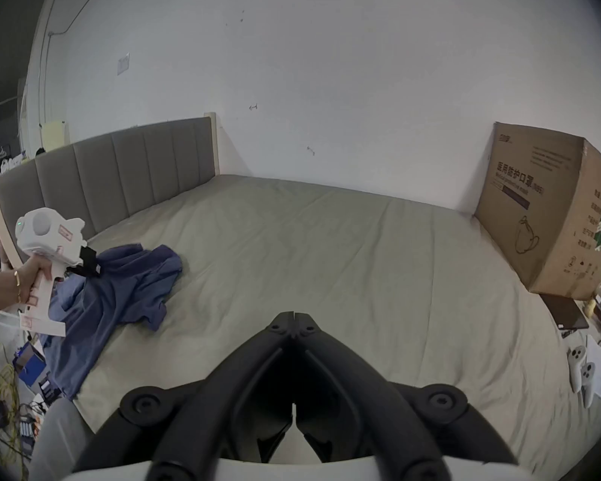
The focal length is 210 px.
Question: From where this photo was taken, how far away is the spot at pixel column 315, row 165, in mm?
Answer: It's 1059 mm away.

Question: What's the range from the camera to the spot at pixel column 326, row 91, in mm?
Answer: The depth is 847 mm.

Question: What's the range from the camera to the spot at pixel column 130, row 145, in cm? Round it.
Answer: I'd estimate 61 cm.

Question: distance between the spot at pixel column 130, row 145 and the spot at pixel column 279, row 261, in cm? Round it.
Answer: Best guess: 75 cm.

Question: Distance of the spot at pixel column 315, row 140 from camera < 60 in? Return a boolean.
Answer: True

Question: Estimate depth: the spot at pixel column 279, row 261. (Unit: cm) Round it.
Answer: Around 52 cm.

